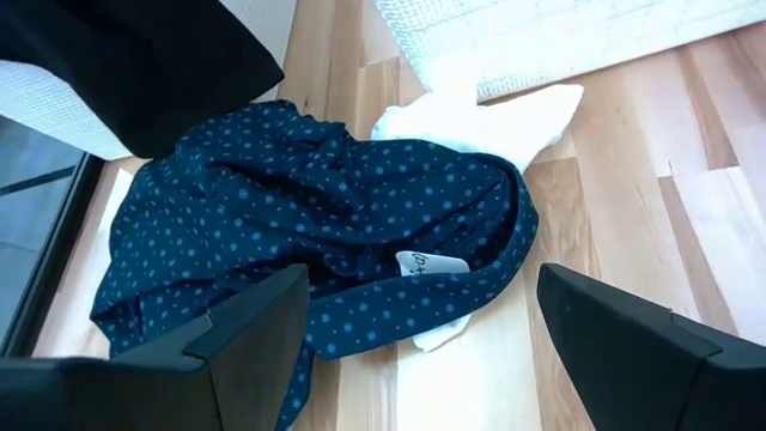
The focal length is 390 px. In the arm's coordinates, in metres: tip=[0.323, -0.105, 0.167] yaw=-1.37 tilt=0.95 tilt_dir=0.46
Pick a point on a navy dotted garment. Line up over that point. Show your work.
Navy dotted garment: at (323, 228)
Where the gripper would land: (489, 377)
Error right in the picture ≈ -0.077 m
Error up in the picture ≈ 0.074 m
Picture right, in the arm's axes = (cos(yaw), sin(yaw)) = (cos(-1.37), sin(-1.37)) = (0.199, -0.980)
Picture up, in the arm's axes = (-sin(yaw), cos(yaw)) = (0.980, 0.199)
Move = error right × picture right + error up × picture up = -0.077 × (0.199, -0.980) + 0.074 × (0.980, 0.199) = (0.057, 0.090) m
New position = tip + move = (0.323, -0.105) + (0.057, 0.090) = (0.380, -0.015) m
Length of the move = √(0.057² + 0.090²) = 0.107 m
Already lined up (within 0.02 m)? 0.107 ≥ 0.02, so no
